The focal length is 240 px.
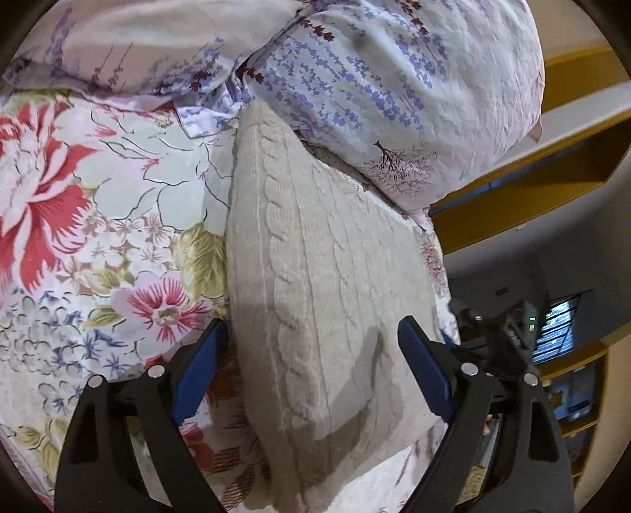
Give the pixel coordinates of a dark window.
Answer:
(560, 328)

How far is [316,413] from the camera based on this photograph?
8.5 centimetres

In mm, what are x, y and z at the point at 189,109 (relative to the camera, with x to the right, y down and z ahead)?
(-90, -107, 134)

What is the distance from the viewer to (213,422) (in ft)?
0.31

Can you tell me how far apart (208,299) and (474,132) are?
13.48 inches

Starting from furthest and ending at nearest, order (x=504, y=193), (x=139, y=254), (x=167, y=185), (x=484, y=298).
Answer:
(x=484, y=298) → (x=504, y=193) → (x=167, y=185) → (x=139, y=254)

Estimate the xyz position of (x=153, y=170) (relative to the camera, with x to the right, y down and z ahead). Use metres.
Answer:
(-0.093, -0.051, 0.111)

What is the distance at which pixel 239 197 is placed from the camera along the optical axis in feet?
0.41

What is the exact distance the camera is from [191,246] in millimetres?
121

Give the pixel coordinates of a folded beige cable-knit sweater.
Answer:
(327,284)

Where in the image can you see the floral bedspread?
(99, 237)

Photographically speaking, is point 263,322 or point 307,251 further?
point 307,251

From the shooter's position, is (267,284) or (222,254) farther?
(222,254)

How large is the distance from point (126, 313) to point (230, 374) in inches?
2.42

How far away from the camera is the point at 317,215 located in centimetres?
14.0

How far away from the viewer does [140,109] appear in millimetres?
108

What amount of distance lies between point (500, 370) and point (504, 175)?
0.66m

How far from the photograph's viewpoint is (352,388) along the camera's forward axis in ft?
0.34

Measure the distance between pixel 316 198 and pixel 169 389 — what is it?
129 mm

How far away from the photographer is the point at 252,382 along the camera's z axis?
0.10 m
